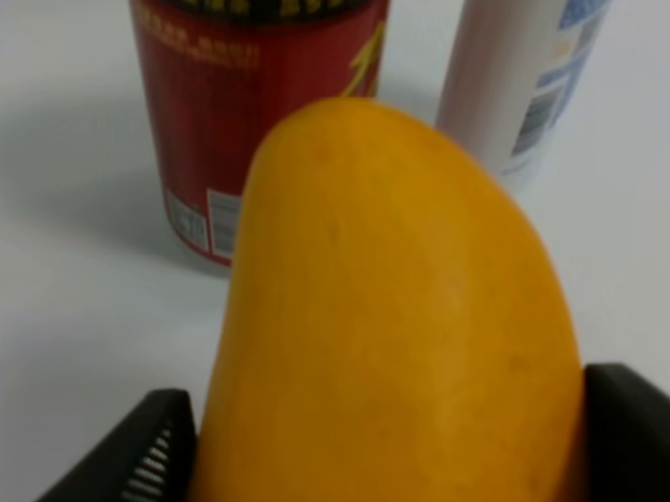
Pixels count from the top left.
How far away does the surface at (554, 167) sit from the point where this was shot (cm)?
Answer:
30 cm
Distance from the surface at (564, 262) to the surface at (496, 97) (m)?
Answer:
0.07 m
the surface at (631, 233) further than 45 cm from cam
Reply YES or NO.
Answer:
NO
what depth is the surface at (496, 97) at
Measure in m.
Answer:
0.23 m
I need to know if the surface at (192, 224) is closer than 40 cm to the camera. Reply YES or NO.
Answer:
YES
